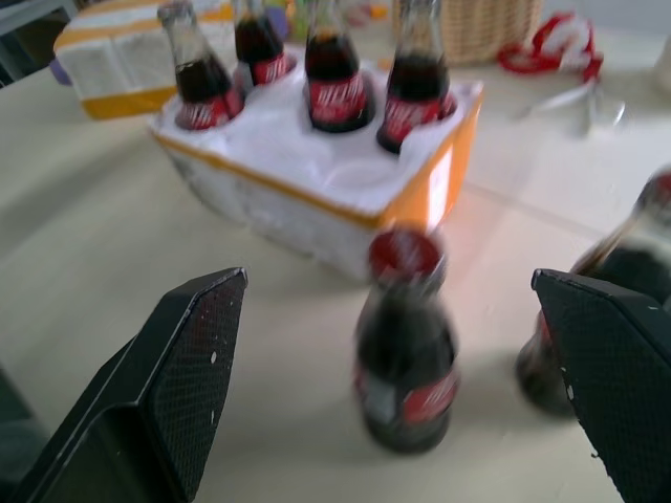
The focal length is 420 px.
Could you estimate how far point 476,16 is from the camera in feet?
1.620

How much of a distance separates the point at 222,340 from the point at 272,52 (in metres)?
0.368

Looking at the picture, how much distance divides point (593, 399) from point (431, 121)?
0.271 metres

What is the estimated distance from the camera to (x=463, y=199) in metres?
0.391

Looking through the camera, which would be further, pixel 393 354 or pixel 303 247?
pixel 303 247

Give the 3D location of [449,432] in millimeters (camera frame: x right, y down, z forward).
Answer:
(73, 114, 259)

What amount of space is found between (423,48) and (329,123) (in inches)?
4.00

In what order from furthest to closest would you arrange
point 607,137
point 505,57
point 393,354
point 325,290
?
point 505,57 → point 607,137 → point 325,290 → point 393,354

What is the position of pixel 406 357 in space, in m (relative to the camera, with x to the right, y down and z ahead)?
(0.032, 0.046, 0.179)

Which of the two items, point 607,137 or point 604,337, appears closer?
point 604,337

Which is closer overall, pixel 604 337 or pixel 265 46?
pixel 604 337

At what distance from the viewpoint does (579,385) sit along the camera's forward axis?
0.274 feet

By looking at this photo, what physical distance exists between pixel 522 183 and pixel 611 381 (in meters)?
0.357

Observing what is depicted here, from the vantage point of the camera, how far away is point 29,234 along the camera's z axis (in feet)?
1.449

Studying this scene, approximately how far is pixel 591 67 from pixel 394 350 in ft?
1.604

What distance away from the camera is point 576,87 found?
48.1 cm

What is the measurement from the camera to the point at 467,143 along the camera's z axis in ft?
1.131

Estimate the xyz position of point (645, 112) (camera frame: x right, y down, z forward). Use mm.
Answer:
(328, -145, 432)

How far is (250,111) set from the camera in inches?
14.50

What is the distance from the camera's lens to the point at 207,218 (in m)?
0.417

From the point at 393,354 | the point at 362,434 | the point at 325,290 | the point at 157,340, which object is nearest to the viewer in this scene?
the point at 157,340

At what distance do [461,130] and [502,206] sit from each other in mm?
97

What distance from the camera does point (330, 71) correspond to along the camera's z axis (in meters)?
0.337
